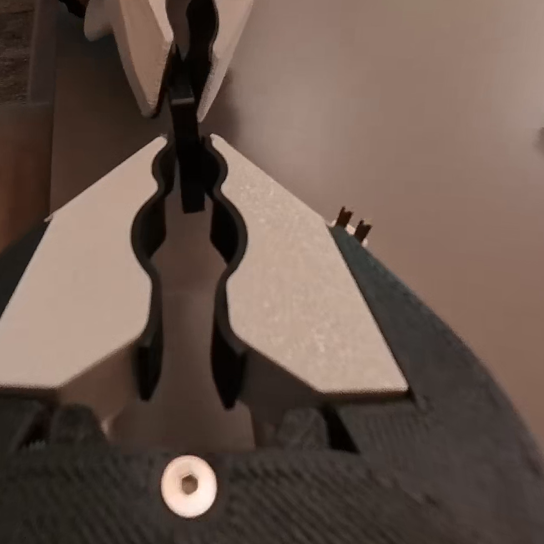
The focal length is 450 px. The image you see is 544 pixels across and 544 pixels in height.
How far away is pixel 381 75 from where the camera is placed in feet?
0.793

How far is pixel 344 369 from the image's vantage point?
0.074m

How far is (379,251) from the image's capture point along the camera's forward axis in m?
0.200

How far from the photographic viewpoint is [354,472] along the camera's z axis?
0.195 ft

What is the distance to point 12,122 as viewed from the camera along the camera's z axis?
10.40 inches

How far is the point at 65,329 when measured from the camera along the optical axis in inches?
2.77

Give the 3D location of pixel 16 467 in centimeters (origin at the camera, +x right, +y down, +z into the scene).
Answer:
(-3.0, 2.2, 5.3)

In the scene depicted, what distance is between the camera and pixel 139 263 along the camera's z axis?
0.084 m

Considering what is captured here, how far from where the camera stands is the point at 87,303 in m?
0.075

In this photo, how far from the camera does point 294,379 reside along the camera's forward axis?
72mm
